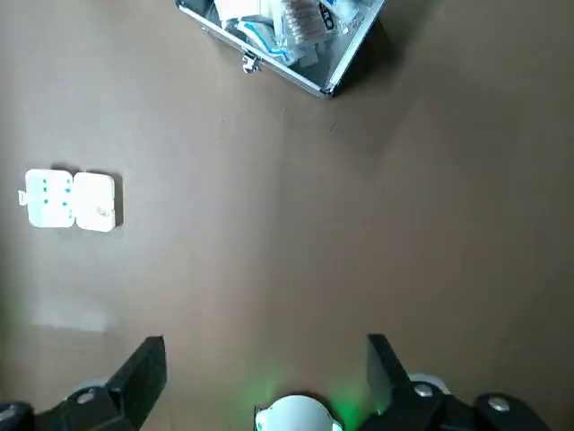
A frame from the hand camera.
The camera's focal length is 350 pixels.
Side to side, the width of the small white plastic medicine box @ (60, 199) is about 105 millimetres.
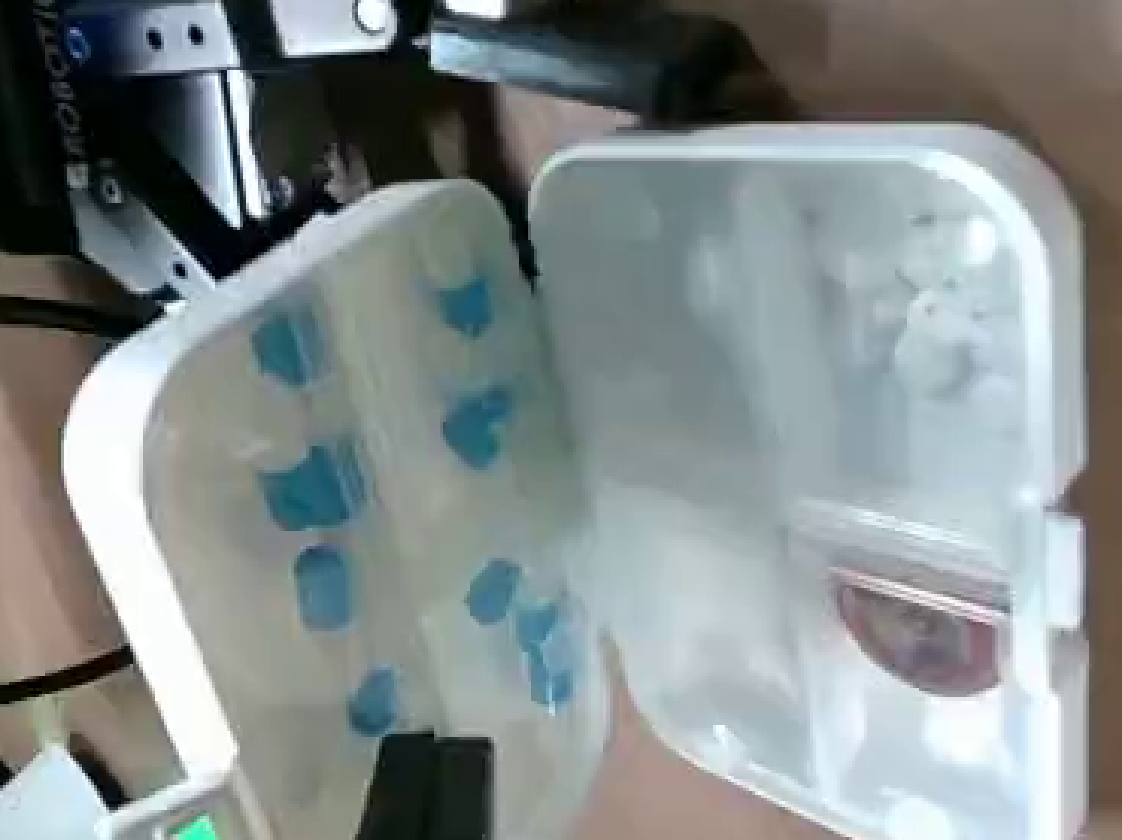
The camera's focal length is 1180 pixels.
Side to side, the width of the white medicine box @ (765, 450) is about 119 millimetres.
